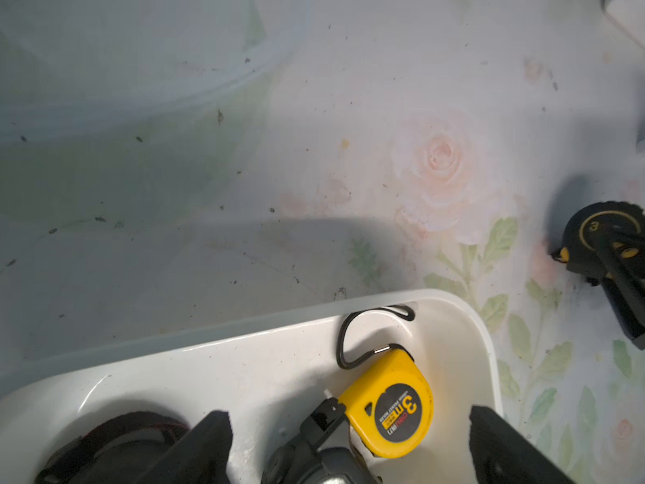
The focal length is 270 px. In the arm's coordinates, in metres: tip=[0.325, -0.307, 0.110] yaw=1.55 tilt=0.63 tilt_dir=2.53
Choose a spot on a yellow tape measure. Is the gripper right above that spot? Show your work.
Yellow tape measure: at (390, 401)
Where the gripper would land: (296, 345)
Gap right in the image ≈ 0.058 m
Gap up in the image ≈ -0.034 m
Image right, in the arm's axes = (cos(yaw), sin(yaw)) = (cos(1.55), sin(1.55)) = (0.021, 1.000)
Image up, in the arm's axes = (-sin(yaw), cos(yaw)) = (-1.000, 0.021)
Move = gap right × image right + gap up × image up = 0.058 × (0.021, 1.000) + (-0.034) × (-1.000, 0.021) = (0.035, 0.057) m
Goal = tip + move = (0.325, -0.307) + (0.035, 0.057) = (0.360, -0.250) m
Length of the move = √(0.035² + 0.057²) = 0.067 m
Lined up (within 0.02 m)? 0.067 ≥ 0.02, so no
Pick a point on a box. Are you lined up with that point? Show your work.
Box: at (490, 355)
Where the gripper would land: (296, 345)
Gap right in the image ≈ 0.103 m
Gap up in the image ≈ -0.001 m
Image right, in the arm's axes = (cos(yaw), sin(yaw)) = (cos(1.55), sin(1.55)) = (0.021, 1.000)
Image up, in the arm's axes = (-sin(yaw), cos(yaw)) = (-1.000, 0.021)
Move = gap right × image right + gap up × image up = 0.103 × (0.021, 1.000) + (-0.001) × (-1.000, 0.021) = (0.003, 0.103) m
Goal = tip + move = (0.325, -0.307) + (0.003, 0.103) = (0.328, -0.204) m
Length of the move = √(0.003² + 0.103²) = 0.103 m
Lined up (within 0.02 m)? 0.103 ≥ 0.02, so no
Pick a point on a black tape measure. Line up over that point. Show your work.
Black tape measure: at (583, 221)
Where the gripper would land: (296, 345)
Gap right in the image ≈ 0.242 m
Gap up in the image ≈ 0.086 m
Image right, in the arm's axes = (cos(yaw), sin(yaw)) = (cos(1.55), sin(1.55)) = (0.021, 1.000)
Image up, in the arm's axes = (-sin(yaw), cos(yaw)) = (-1.000, 0.021)
Move = gap right × image right + gap up × image up = 0.242 × (0.021, 1.000) + 0.086 × (-1.000, 0.021) = (-0.081, 0.244) m
Goal = tip + move = (0.325, -0.307) + (-0.081, 0.244) = (0.244, -0.063) m
Length of the move = √((-0.081)² + 0.244²) = 0.257 m
Already lined up (within 0.02 m)? 0.257 ≥ 0.02, so no
